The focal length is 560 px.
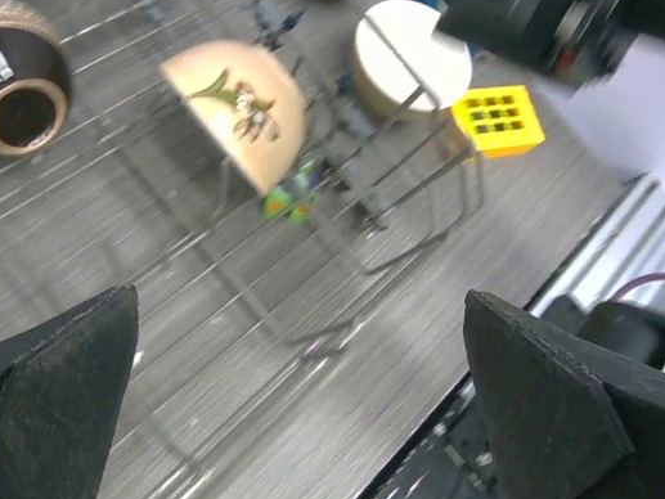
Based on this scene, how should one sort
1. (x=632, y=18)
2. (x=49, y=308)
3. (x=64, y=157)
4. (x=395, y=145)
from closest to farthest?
(x=632, y=18), (x=49, y=308), (x=64, y=157), (x=395, y=145)

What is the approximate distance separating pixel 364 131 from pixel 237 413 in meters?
0.283

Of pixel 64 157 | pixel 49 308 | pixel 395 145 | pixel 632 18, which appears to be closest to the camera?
pixel 632 18

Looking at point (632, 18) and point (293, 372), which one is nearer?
point (632, 18)

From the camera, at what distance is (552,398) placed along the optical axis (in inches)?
3.82

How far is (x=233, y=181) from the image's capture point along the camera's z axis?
1.549ft

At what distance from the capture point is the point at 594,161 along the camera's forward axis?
2.081 feet

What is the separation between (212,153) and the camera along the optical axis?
1.548 ft

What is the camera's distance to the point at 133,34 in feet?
1.549

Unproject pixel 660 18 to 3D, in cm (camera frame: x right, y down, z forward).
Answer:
(13.1, -9.2, 22.3)

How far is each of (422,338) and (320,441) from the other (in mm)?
127

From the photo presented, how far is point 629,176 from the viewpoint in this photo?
66.9 centimetres

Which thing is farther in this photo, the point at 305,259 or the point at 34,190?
the point at 305,259

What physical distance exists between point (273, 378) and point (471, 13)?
1.020 ft

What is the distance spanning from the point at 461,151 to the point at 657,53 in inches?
9.00

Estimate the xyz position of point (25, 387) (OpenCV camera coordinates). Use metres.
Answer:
(-0.049, 0.022, 0.087)

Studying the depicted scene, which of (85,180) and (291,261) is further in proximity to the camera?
(291,261)

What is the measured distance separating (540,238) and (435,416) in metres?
0.216

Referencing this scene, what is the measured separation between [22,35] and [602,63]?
325mm

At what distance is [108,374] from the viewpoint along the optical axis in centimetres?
12.4

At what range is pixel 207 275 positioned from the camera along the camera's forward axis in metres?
0.443

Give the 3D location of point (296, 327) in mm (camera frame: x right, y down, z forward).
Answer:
(-30, 63, 458)

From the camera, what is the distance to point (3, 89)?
31.8cm
